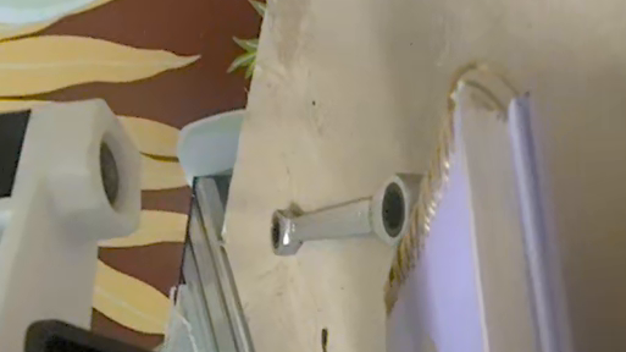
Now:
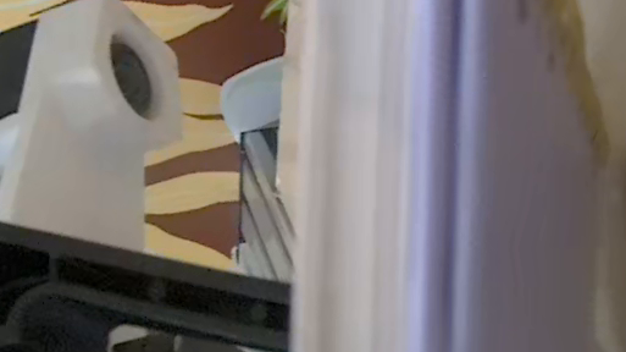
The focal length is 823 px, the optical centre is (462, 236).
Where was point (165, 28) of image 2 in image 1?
[131, 70]
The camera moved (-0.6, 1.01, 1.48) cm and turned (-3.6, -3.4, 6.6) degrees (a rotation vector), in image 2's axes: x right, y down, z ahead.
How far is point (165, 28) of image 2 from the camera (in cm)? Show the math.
Same point in image 1: (131, 70)
Lens distortion: small, but non-square pixels can throw off triangulation
Depth by eye ≈ 44.1 cm
